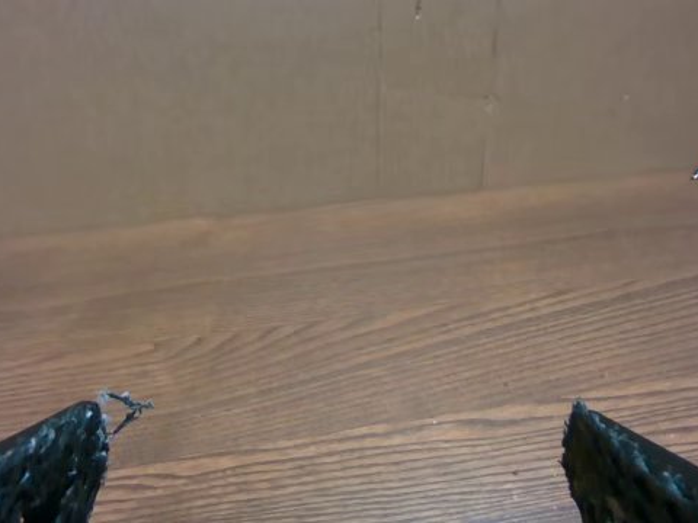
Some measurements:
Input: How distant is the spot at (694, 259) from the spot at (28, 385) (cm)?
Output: 61.0 cm
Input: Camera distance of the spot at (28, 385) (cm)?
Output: 35.0 cm
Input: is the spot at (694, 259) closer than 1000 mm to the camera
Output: yes
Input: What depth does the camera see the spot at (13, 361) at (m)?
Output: 0.375 m
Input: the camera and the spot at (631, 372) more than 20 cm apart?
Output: yes
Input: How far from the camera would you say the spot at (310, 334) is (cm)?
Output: 39.2 cm
